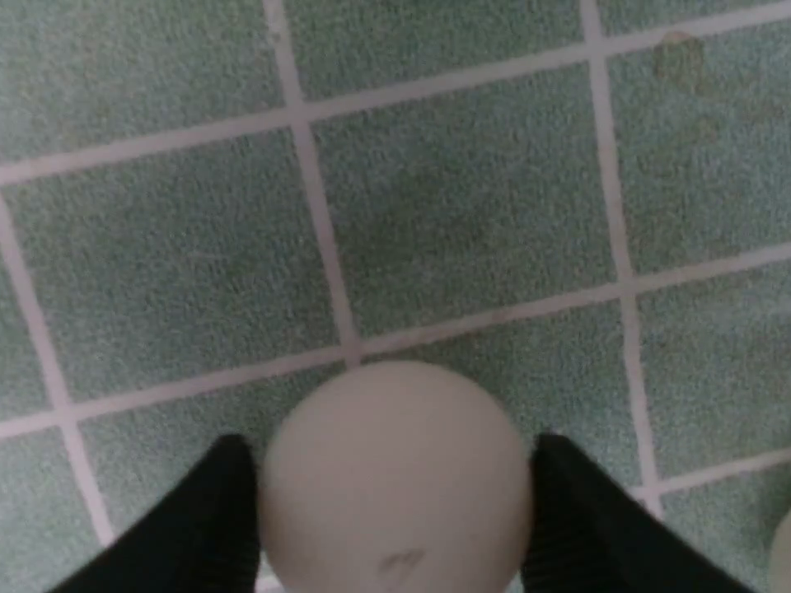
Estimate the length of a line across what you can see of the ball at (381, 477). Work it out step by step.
True size: about 3.7 cm
Endpoints: (260, 477), (530, 477)
Size in the image = 530 - 260 = 270 px
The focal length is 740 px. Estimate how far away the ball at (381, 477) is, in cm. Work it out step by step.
Distance from the camera = focal length * true size / size in the image = 740 * 3.7 / 270 = 10.1 cm
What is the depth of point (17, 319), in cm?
12.0
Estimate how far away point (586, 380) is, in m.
0.131
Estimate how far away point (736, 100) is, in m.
0.123
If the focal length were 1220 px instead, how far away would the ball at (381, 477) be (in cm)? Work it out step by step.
Distance from the camera = focal length * true size / size in the image = 1220 * 3.7 / 270 = 16.7 cm
